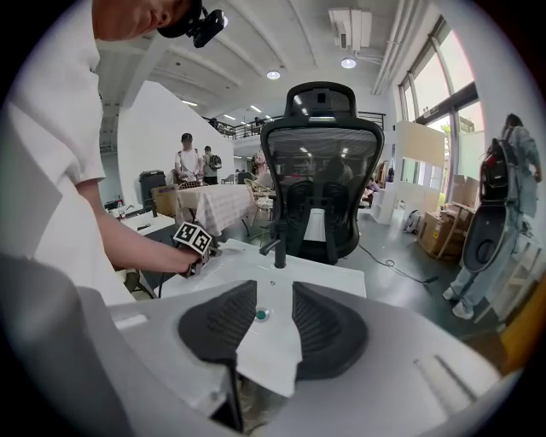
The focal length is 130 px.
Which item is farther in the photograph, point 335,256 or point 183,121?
point 183,121

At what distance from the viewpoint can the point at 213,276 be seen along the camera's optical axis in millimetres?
409

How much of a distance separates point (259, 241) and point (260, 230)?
1.042 feet

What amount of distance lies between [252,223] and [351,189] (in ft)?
4.150

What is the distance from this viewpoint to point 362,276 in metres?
0.379

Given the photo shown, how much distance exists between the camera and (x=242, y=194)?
141.0cm

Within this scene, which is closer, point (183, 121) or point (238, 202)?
point (238, 202)

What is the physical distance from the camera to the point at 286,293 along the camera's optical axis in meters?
0.353

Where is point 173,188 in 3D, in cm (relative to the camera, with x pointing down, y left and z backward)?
(-65.1, 219.8, -238.8)

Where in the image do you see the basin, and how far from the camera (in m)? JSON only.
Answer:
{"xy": [271, 334], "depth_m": 0.238}

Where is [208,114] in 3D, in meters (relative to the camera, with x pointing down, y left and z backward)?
(-5.386, 3.391, -5.256)

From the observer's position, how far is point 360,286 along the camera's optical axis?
13.55 inches

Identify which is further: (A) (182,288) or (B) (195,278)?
(B) (195,278)

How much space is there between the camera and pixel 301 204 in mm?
621

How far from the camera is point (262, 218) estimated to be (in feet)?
7.508

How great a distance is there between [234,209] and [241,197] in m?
0.163

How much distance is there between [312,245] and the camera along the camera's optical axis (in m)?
0.606

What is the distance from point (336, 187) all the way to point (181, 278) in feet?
2.403
